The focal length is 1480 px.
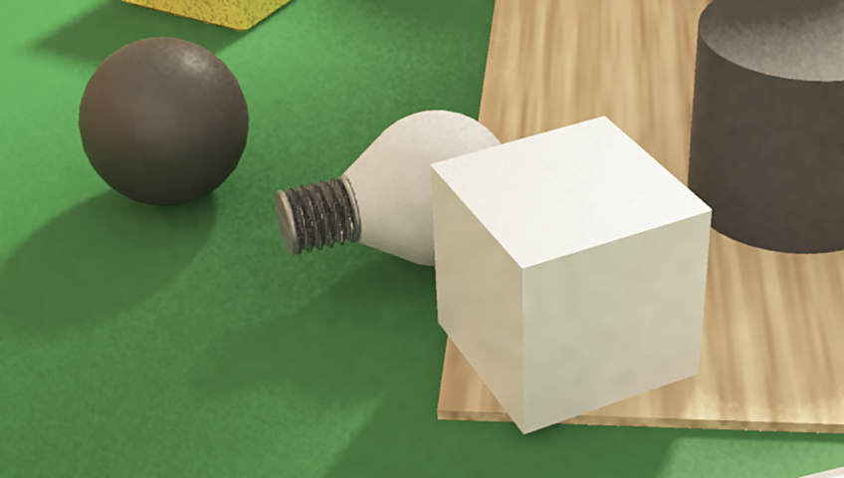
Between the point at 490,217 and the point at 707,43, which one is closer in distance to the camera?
the point at 490,217

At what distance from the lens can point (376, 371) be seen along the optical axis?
1.121 feet

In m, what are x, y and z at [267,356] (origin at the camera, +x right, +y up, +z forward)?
(-0.037, -0.028, 0.348)

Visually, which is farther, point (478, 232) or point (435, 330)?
point (435, 330)

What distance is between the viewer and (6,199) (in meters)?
0.41

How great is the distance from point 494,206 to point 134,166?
0.11m

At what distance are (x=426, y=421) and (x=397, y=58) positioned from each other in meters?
0.17

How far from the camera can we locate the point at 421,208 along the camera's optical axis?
347mm

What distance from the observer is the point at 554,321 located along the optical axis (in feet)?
1.00

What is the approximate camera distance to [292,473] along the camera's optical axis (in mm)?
315

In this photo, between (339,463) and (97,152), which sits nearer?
(339,463)

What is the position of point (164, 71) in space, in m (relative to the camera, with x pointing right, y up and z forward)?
(-0.066, 0.043, 0.377)

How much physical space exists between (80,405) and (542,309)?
0.11 metres

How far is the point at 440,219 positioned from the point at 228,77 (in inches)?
3.51

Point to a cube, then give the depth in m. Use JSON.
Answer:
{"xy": [569, 270], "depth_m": 0.299}

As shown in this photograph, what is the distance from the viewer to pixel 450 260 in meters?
0.33

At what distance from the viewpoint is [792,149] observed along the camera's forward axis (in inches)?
13.84

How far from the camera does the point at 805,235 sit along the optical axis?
1.195ft

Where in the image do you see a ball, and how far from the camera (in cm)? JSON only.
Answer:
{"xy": [163, 121], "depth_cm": 37.4}
